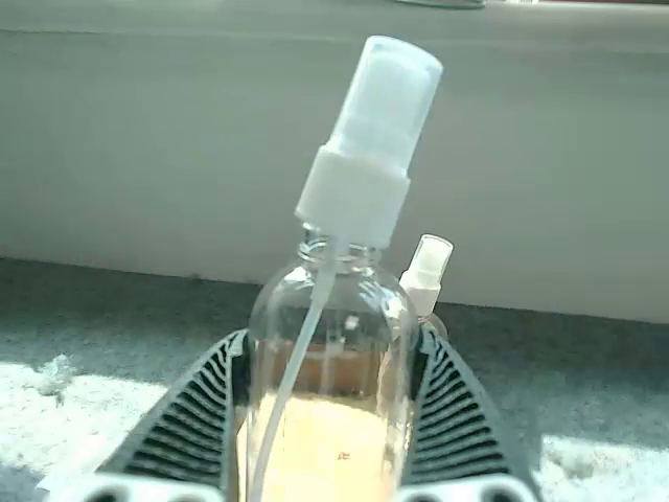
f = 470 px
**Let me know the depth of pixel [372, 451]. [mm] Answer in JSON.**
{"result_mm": 116}

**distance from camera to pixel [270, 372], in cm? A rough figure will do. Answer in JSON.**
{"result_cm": 11}

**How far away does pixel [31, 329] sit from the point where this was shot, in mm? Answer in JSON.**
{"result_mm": 417}

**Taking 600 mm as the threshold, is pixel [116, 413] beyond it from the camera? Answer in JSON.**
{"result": false}

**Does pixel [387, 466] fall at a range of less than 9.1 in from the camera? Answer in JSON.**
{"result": true}

